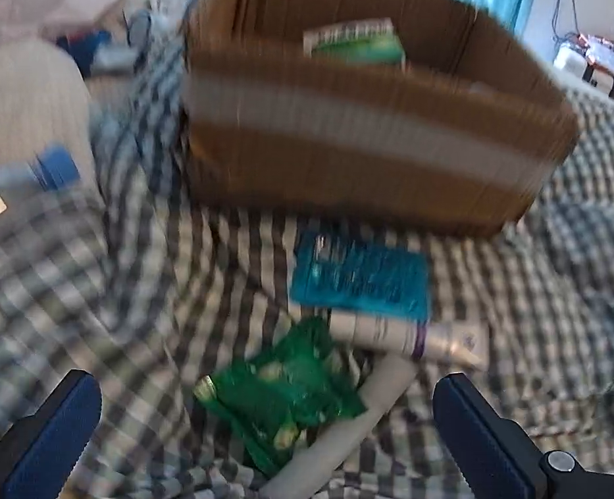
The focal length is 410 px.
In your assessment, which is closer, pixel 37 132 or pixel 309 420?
pixel 309 420

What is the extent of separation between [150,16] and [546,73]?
1.510ft

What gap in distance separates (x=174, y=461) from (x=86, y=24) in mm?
549

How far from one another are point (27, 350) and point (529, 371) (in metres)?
0.30

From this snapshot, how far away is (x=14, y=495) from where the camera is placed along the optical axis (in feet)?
0.16

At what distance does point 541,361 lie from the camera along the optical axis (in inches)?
10.20

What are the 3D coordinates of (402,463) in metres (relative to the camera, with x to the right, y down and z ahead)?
(0.059, 0.124, 0.211)

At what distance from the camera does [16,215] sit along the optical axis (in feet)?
0.56

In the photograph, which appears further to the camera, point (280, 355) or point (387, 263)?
point (387, 263)

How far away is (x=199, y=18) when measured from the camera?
0.653 feet

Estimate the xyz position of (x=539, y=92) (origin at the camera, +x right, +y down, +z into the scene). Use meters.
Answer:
(0.194, -0.127, 0.275)

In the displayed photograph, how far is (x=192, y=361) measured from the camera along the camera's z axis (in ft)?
0.77

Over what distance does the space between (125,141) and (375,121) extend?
0.18m

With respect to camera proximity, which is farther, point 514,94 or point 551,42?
point 551,42

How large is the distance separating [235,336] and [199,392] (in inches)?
1.89

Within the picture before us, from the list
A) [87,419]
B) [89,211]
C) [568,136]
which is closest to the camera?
[87,419]

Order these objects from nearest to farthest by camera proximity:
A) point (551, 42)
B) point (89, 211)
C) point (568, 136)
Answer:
point (89, 211) < point (568, 136) < point (551, 42)

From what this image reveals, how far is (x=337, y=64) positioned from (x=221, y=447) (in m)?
0.22

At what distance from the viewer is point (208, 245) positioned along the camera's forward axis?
0.932 ft

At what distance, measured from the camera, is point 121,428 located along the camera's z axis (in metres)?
0.15

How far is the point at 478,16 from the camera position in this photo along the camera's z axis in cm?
35.8

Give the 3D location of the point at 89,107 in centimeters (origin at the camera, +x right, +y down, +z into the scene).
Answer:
(-18.1, -12.2, 29.1)

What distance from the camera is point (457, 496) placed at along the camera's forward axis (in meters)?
0.18
